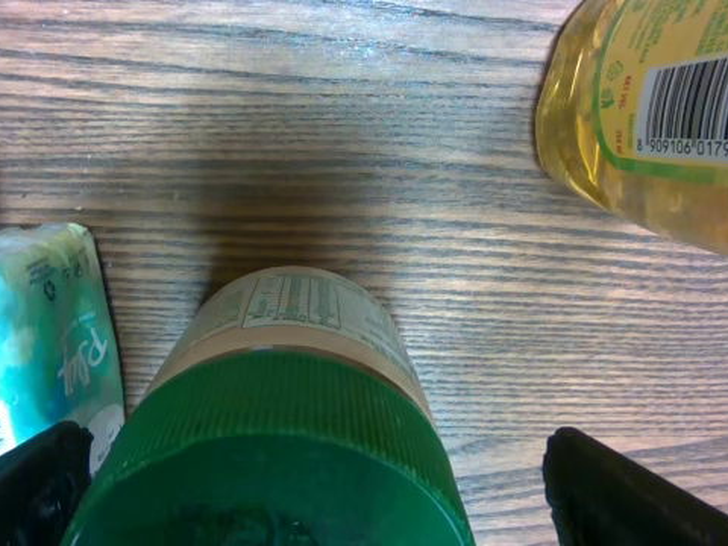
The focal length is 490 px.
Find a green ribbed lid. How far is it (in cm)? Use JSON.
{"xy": [278, 452], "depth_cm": 6.4}
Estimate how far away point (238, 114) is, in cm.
13.5
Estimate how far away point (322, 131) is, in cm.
13.7
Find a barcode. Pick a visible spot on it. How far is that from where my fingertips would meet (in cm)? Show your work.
Where the fingertips would meet: pixel (328, 451), depth ≈ 9.5 cm
Barcode: pixel (713, 99), depth ≈ 7.9 cm
Ahead = object depth − fingertip depth = 7.9 − 9.5 = -1.6 cm
Right of the fingertips ≈ 6.2 cm
Down from the fingertips ≈ -6.3 cm
Total distance = √(ahead² + right² + down²) = √((-1.6)² + 6.2² + (-6.3)²) = 9.0 cm
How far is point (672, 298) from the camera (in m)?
0.153
